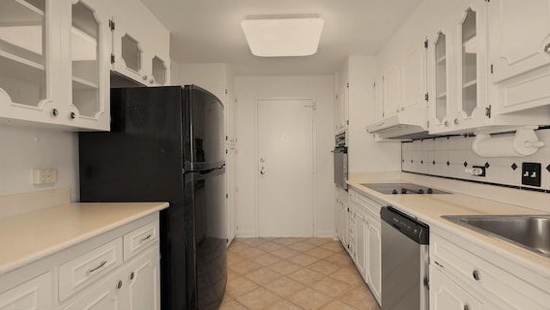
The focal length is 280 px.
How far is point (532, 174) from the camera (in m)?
1.486
